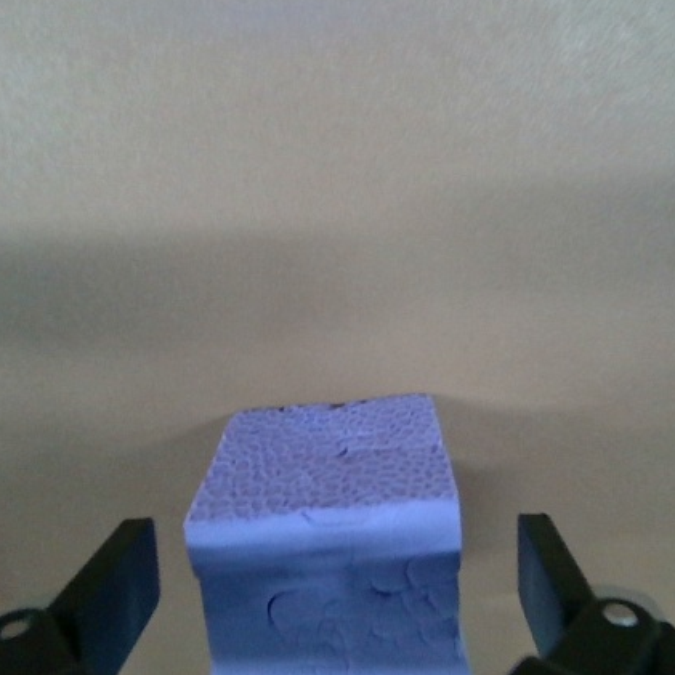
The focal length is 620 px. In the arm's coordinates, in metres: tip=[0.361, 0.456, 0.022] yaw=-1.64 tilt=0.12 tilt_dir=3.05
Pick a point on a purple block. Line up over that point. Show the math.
Purple block: pixel (331, 528)
Spot straight below the gripper: (339, 525)
Offset right in the picture ≈ 0.000 m
Offset up in the picture ≈ 0.022 m
Picture right, in the arm's axes = (cos(yaw), sin(yaw)) = (cos(-1.64), sin(-1.64)) = (-0.069, -0.998)
Picture up, in the arm's axes = (-sin(yaw), cos(yaw)) = (0.998, -0.069)
Move = offset right · picture right + offset up · picture up = 0.000 · (-0.069, -0.998) + 0.022 · (0.998, -0.069) = (0.022, -0.002) m
Target = tip + move = (0.361, 0.456) + (0.022, -0.002) = (0.383, 0.454) m
Distance to move = √(0.022² + (-0.002)²) = 0.022 m
Lined up before the move (within 0.02 m)? 0.022 ≥ 0.02, so no
